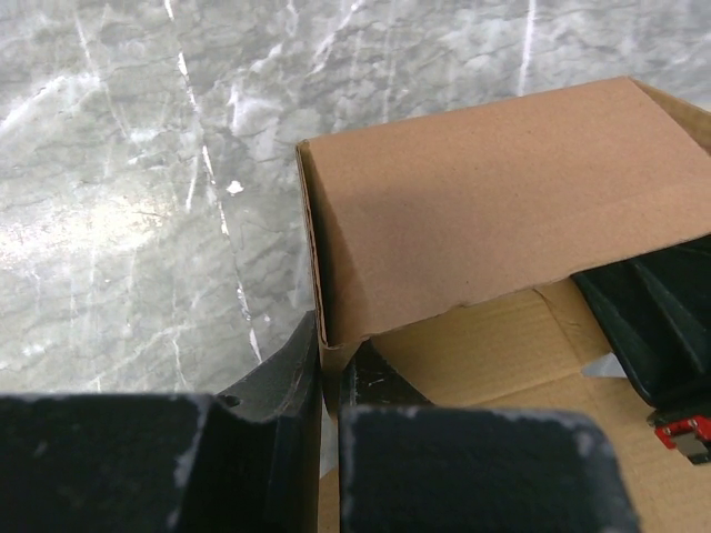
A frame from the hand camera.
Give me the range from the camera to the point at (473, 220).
10.0 centimeters or so.
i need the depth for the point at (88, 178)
17.7 centimeters or so.
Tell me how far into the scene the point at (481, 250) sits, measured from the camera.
9.6 centimeters.
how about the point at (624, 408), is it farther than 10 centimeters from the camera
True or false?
True.
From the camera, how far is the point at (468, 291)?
I'd estimate 9.1 centimeters.
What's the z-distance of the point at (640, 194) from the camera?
That's 10.2 centimeters.
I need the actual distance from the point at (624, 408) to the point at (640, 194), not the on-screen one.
Close to 10.4 centimeters.
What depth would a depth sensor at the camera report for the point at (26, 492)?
Around 2.9 centimeters.
